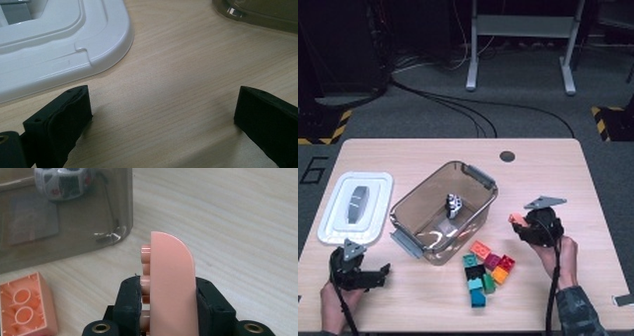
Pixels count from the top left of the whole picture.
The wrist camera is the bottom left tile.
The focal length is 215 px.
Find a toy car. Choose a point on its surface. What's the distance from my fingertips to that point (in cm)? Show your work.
Where the fingertips would meet: pixel (163, 292), depth: about 11.2 cm
Toy car: pixel (62, 177), depth: about 19.8 cm
Ahead = object depth - fingertip depth = 19.8 - 11.2 = 8.6 cm
Right of the fingertips: about -8.7 cm
Down from the fingertips: about -10.1 cm
Distance = sqrt(ahead^2 + right^2 + down^2) = sqrt(8.6^2 + (-8.7)^2 + (-10.1)^2) = 15.9 cm
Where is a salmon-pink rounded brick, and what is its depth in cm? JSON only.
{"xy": [172, 304], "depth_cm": 9.3}
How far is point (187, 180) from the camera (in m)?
0.243
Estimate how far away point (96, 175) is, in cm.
24.5
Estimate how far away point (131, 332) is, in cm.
7.6
